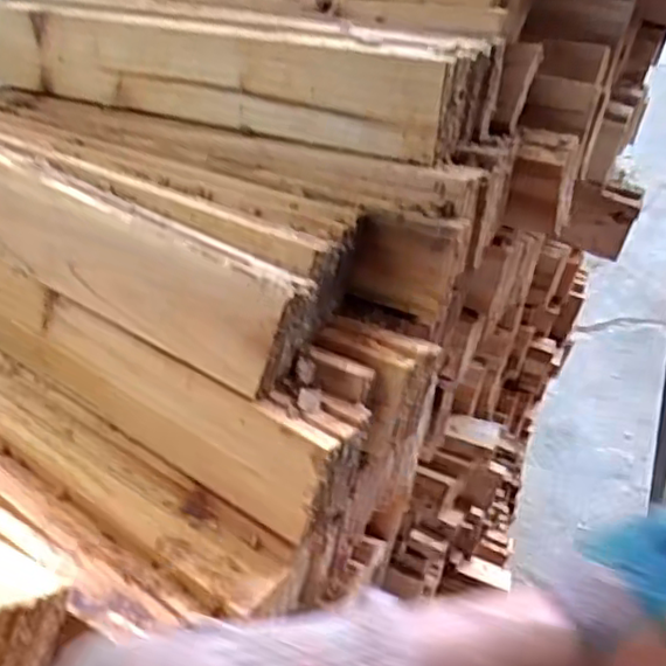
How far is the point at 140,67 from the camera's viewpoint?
2.096 feet

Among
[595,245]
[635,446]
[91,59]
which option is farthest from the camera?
[635,446]

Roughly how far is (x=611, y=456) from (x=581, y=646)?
2307 mm

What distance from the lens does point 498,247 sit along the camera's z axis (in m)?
0.735

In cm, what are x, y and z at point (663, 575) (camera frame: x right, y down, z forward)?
(10.9, 8.1, 25.4)

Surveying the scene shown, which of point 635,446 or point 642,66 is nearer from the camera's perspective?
point 642,66

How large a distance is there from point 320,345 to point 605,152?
1.612ft

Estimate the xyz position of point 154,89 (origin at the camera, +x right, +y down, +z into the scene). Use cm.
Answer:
(-15.6, -21.2, 64.6)

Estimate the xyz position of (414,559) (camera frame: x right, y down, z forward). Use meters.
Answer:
(0.096, 0.272, 0.895)

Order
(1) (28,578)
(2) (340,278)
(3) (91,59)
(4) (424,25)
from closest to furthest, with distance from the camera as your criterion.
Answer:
(1) (28,578), (2) (340,278), (4) (424,25), (3) (91,59)

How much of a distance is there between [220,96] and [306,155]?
0.099m

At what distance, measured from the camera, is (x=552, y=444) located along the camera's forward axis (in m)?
2.400

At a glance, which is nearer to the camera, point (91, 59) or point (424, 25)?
point (424, 25)

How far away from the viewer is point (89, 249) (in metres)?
0.508

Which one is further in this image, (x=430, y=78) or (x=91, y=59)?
(x=91, y=59)

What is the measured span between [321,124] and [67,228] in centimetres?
20.8

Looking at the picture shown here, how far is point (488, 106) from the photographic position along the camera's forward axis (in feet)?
1.960

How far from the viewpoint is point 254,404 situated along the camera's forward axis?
0.465 m

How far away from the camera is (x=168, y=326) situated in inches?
19.13

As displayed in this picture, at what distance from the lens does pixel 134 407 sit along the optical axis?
20.30 inches

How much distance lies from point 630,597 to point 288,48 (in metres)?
0.455

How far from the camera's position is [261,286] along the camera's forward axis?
45.2cm

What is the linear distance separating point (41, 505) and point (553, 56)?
1.979 feet
